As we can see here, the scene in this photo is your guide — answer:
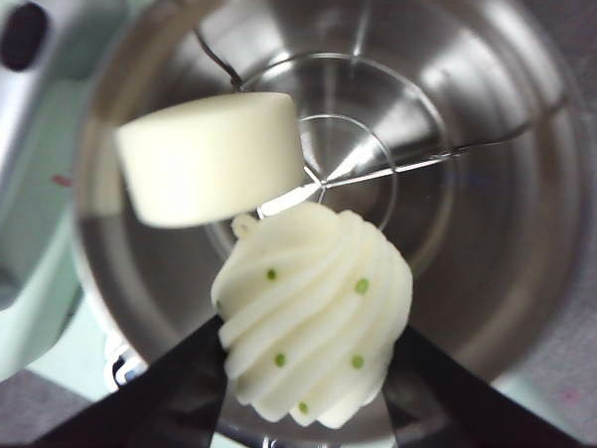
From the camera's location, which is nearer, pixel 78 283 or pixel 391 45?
pixel 391 45

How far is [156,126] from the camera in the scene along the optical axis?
0.128 metres

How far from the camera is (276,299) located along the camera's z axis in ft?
0.327

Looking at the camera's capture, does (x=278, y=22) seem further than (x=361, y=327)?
Yes

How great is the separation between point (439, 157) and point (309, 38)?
0.239 ft

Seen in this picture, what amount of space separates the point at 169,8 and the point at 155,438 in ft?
0.366

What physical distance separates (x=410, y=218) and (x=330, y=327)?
0.118m

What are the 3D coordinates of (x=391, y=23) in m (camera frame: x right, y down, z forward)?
(0.032, -0.069, 0.152)

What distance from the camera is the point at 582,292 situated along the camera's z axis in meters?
0.272

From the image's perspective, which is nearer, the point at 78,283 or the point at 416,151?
the point at 416,151

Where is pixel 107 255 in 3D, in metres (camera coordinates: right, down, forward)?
(-0.061, 0.010, 0.144)

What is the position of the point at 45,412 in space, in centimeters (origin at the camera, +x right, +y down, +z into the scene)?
(-17.7, 13.2, 31.7)

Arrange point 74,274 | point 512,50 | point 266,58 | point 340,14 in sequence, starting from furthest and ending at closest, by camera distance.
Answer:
point 74,274 → point 266,58 → point 340,14 → point 512,50

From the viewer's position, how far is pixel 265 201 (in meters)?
0.141

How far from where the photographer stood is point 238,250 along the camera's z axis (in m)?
0.111

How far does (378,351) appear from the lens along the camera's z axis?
9.9 centimetres

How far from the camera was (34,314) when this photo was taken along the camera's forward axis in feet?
0.684

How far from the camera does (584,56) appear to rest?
247 millimetres

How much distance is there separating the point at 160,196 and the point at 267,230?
0.154ft

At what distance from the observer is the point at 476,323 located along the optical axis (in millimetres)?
149

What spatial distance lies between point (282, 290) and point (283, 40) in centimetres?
11.3

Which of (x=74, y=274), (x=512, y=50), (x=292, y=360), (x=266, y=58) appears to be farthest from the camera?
(x=74, y=274)
